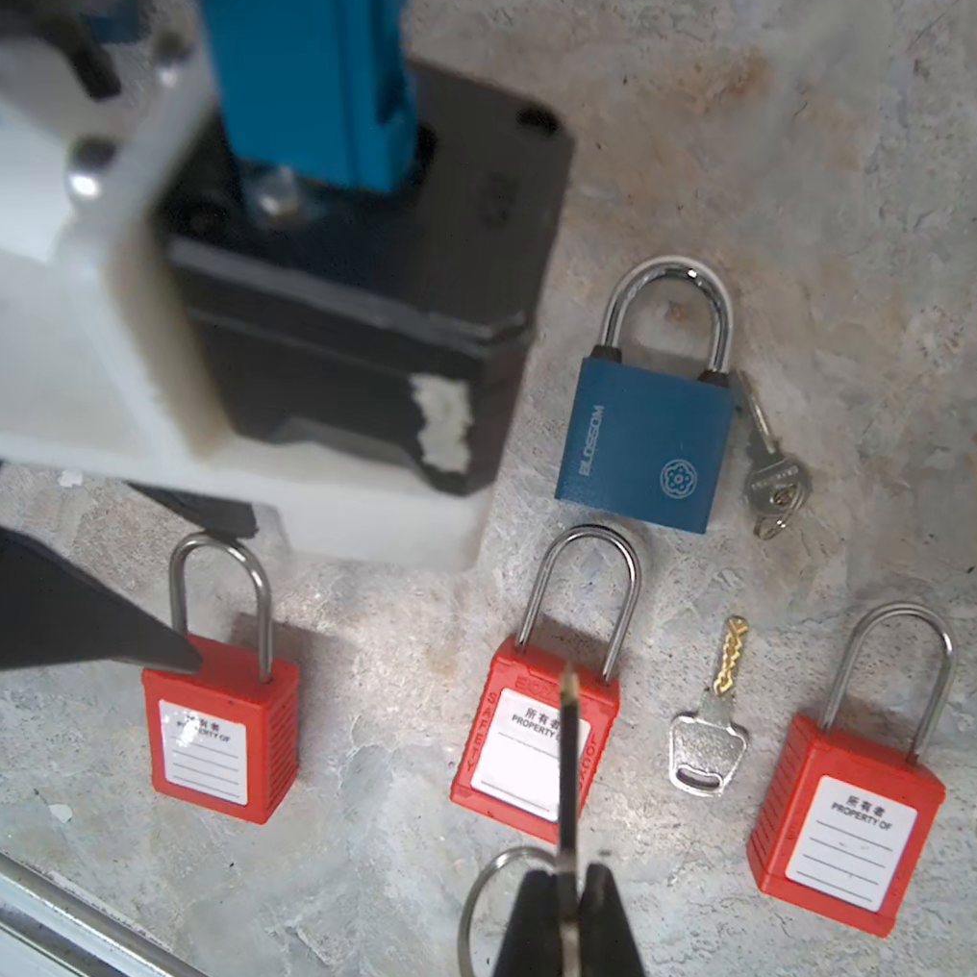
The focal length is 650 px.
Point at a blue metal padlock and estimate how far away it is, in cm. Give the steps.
Position in the image: (651, 423)
Opposite edges: (628, 516), (688, 258)
Apparent size = √((688 − 628)² + (516 − 258)²) = 265 px
Physical size ≈ 7.0 cm
Depth = focal length × physical size ÷ apparent size = 650 × 7.0 ÷ 265 = 17.2 cm
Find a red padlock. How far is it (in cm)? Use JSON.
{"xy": [849, 803], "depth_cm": 18.0}
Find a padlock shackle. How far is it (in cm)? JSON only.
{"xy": [580, 531], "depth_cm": 18.8}
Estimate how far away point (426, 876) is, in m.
0.217
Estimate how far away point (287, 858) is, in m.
0.221
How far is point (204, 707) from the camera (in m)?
0.191
